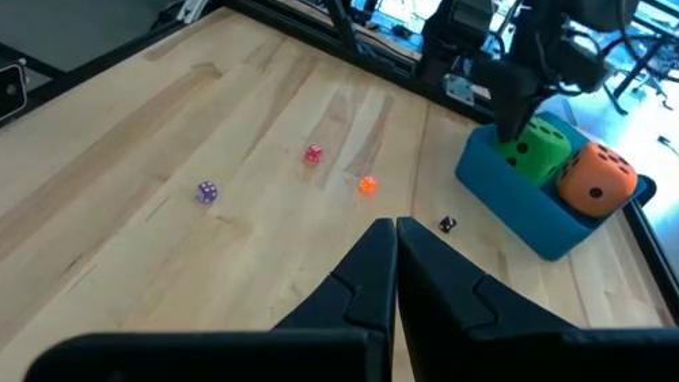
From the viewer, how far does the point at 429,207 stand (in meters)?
0.516

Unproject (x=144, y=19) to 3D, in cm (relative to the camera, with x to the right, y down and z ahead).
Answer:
(-102.5, -90.2, 232.3)

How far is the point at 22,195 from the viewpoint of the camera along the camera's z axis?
34.5 cm

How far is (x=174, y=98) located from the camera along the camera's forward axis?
19.55 inches

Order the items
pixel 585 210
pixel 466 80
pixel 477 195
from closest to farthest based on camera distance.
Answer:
pixel 477 195, pixel 585 210, pixel 466 80

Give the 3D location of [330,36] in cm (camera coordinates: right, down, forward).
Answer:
(-1.4, -26.2, 73.7)

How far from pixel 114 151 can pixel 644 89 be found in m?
4.971

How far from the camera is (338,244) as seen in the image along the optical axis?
42.3cm

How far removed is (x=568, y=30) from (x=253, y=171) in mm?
360

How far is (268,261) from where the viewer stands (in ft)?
1.249

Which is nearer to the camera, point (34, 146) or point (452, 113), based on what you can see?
point (34, 146)

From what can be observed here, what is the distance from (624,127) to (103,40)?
4050 millimetres

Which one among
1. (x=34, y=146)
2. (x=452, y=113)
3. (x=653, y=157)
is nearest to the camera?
(x=34, y=146)

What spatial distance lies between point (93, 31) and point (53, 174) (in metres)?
2.085

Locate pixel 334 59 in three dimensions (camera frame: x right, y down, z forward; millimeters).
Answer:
(-7, -216, 718)

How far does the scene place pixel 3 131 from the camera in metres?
0.382

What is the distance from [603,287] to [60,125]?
605 millimetres

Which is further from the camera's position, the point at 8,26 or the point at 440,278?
the point at 8,26

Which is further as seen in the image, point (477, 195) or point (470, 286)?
point (477, 195)

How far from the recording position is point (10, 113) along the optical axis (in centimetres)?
38.3

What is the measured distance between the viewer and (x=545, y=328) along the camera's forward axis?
58 millimetres

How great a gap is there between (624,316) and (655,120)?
4794mm

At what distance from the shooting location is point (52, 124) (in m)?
0.406
